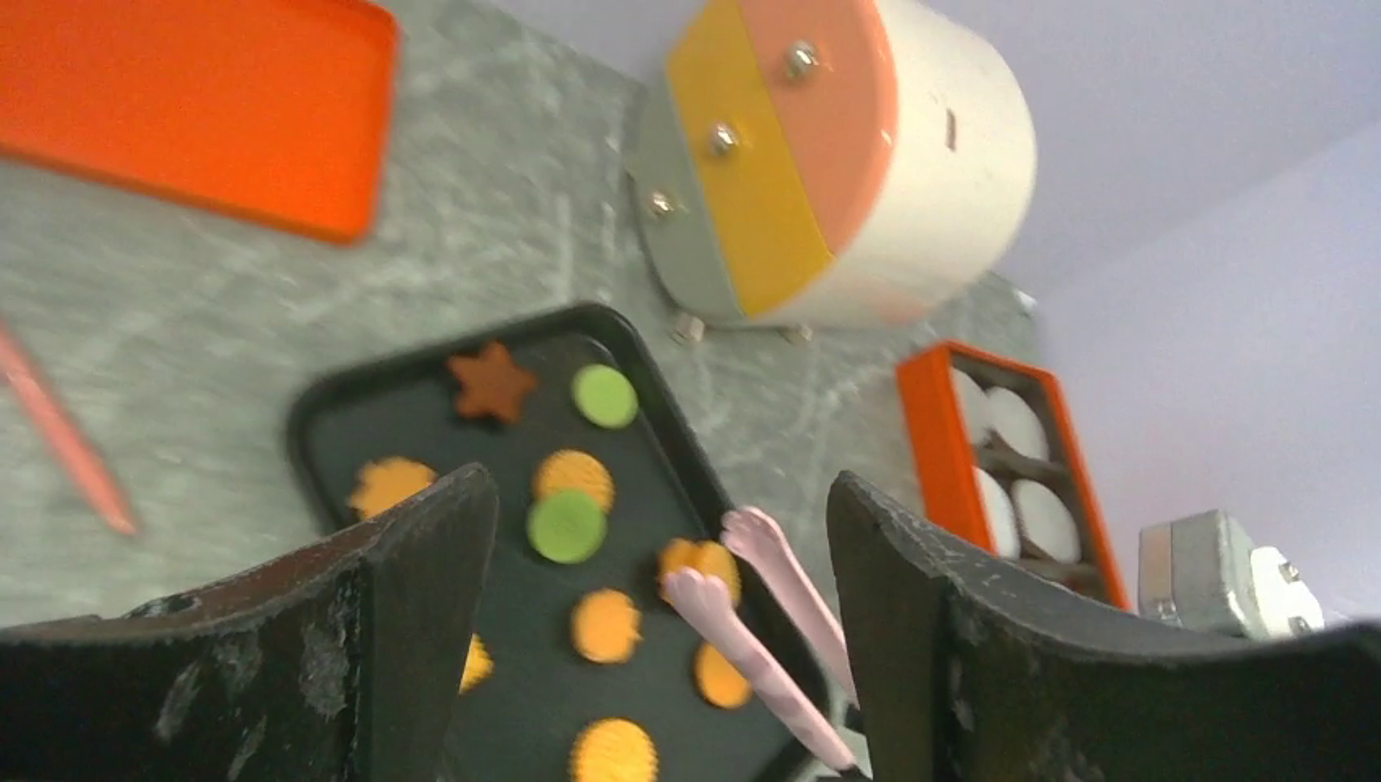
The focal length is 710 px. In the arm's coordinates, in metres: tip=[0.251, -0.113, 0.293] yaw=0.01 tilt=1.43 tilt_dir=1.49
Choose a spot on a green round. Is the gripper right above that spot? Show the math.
Green round: at (567, 525)
Spot straight below the gripper: (367, 653)
Gap right in the picture ≈ 0.094 m
Gap up in the picture ≈ 0.081 m
Picture right, in the arm's axes = (cos(yaw), sin(yaw)) = (cos(0.01), sin(0.01)) = (1.000, 0.010)
Picture up, in the arm's axes = (-sin(yaw), cos(yaw)) = (-0.010, 1.000)
Move = gap right · picture right + gap up · picture up = 0.094 · (1.000, 0.010) + 0.081 · (-0.010, 1.000) = (0.093, 0.082) m
New position = tip + move = (0.251, -0.113) + (0.093, 0.082) = (0.344, -0.031) m
Distance to move = √(0.093² + 0.082²) = 0.124 m
Lined up (within 0.02 m)? 0.124 ≥ 0.02, so no
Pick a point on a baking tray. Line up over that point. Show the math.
Baking tray: at (377, 411)
Spot straight below the gripper: (367, 653)
Gap right in the picture ≈ -0.025 m
Gap up in the picture ≈ 0.130 m
Picture right, in the arm's axes = (cos(yaw), sin(yaw)) = (cos(0.01), sin(0.01)) = (1.000, 0.010)
Picture up, in the arm's axes = (-sin(yaw), cos(yaw)) = (-0.010, 1.000)
Move = gap right · picture right + gap up · picture up = -0.025 · (1.000, 0.010) + 0.130 · (-0.010, 1.000) = (-0.026, 0.130) m
New position = tip + move = (0.251, -0.113) + (-0.026, 0.130) = (0.225, 0.017) m
Distance to move = √((-0.026)² + 0.130²) = 0.133 m
Lined up already (within 0.02 m)? 0.133 ≥ 0.02, so no
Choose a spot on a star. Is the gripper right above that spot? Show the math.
Star: at (495, 382)
Spot straight below the gripper: (367, 653)
Gap right in the picture ≈ 0.036 m
Gap up in the picture ≈ 0.160 m
Picture right, in the arm's axes = (cos(yaw), sin(yaw)) = (cos(0.01), sin(0.01)) = (1.000, 0.010)
Picture up, in the arm's axes = (-sin(yaw), cos(yaw)) = (-0.010, 1.000)
Move = gap right · picture right + gap up · picture up = 0.036 · (1.000, 0.010) + 0.160 · (-0.010, 1.000) = (0.034, 0.160) m
New position = tip + move = (0.251, -0.113) + (0.034, 0.160) = (0.285, 0.047) m
Distance to move = √(0.034² + 0.160²) = 0.164 m
Lined up (within 0.02 m)? 0.164 ≥ 0.02, so no
